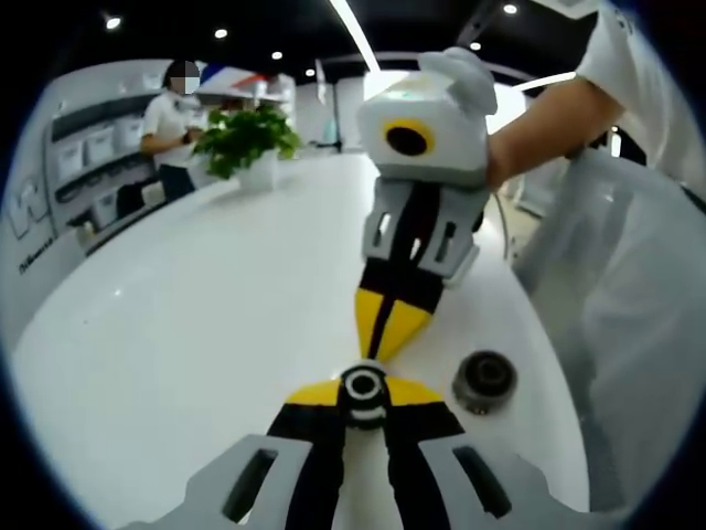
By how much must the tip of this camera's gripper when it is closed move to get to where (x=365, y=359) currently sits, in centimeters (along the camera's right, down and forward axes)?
(0.1, -0.3, 2.4)

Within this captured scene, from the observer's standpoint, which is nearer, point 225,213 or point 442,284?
point 442,284

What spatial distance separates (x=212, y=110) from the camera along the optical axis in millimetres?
473

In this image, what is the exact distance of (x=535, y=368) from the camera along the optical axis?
0.427 ft

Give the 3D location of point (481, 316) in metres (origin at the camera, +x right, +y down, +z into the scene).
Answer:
(0.108, 0.040, 0.185)

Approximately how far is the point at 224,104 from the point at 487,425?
3611 millimetres

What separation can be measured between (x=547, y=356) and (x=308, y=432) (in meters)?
0.187

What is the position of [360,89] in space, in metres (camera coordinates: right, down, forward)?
(0.027, -3.895, 3.980)

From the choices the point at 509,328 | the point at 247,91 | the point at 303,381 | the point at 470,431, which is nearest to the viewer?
the point at 470,431

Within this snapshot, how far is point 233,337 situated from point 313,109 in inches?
207.18

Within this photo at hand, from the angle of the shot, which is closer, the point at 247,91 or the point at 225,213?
the point at 225,213

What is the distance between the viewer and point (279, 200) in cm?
54.7

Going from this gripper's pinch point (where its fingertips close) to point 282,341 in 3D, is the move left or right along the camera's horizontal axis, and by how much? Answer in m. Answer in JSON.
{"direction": "left", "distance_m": 0.063}

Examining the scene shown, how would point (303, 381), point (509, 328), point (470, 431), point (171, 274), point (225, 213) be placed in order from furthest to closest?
1. point (225, 213)
2. point (171, 274)
3. point (509, 328)
4. point (303, 381)
5. point (470, 431)

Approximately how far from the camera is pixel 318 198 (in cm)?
53.2

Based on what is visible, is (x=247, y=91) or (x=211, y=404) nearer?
(x=211, y=404)

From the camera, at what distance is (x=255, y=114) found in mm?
549

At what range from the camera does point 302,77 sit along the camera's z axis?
368.8cm

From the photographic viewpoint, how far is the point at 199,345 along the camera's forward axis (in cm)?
16.4

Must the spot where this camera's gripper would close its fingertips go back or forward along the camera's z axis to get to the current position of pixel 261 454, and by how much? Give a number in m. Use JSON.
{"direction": "back", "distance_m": 0.068}

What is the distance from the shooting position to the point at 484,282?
228 millimetres

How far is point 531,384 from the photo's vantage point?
120mm

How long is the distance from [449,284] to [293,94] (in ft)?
16.674

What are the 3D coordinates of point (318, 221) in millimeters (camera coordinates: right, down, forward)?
(-70, -85, 395)

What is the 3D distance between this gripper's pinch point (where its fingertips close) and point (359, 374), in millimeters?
12

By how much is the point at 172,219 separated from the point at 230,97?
2.793m

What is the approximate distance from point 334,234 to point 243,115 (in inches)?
22.12
